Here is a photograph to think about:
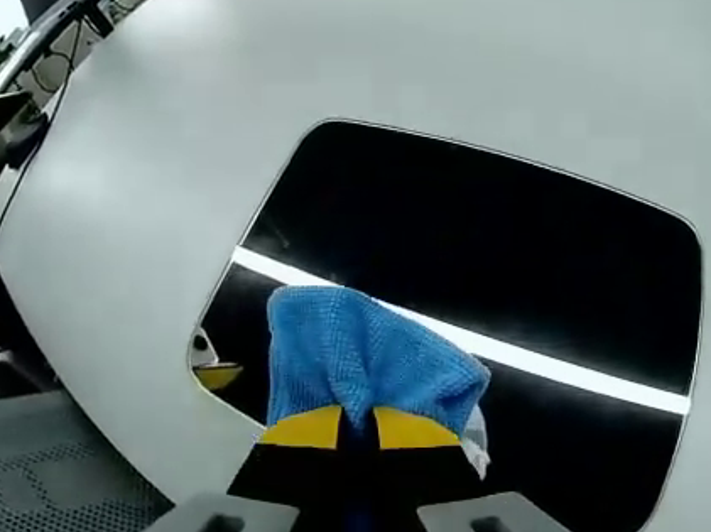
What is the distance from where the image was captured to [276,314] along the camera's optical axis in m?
0.137

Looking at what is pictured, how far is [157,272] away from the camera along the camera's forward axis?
18.5 cm

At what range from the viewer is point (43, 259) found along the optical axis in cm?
22.6

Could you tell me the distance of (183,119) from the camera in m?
0.242

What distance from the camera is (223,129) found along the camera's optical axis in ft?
0.730

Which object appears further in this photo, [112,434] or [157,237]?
[157,237]

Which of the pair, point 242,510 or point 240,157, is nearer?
point 242,510

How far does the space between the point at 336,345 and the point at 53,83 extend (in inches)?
136.73

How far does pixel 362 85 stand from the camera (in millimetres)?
211

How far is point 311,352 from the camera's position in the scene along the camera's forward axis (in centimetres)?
12.7

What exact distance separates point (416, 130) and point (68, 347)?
0.266 meters

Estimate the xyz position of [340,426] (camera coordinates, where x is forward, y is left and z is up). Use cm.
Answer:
(9.7, 0.4, -4.7)

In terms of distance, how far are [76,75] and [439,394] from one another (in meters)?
0.726

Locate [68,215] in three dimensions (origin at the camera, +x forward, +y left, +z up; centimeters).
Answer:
(23.7, 25.3, 4.2)

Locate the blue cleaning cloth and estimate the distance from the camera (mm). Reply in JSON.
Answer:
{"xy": [360, 355], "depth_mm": 122}

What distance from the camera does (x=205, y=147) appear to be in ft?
0.718

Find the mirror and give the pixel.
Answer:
(487,296)

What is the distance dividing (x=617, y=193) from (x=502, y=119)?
0.077 meters
